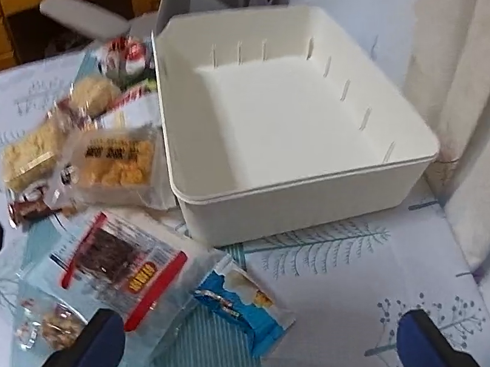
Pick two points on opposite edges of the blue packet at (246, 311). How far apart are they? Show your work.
True size ≈ 7.7 cm
Opposite edges: (208, 273), (276, 341)
Size in the image = √((276 − 208)² + (341 − 273)²) = 96 px
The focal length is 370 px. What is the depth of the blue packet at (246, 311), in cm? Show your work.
Depth = focal length × true size ÷ size in the image = 370 × 7.7 ÷ 96 = 29.7 cm
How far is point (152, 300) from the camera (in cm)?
26.9
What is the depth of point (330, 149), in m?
0.419
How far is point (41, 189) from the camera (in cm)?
35.0
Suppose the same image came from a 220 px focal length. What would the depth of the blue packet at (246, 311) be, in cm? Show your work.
Depth = focal length × true size ÷ size in the image = 220 × 7.7 ÷ 96 = 17.6 cm
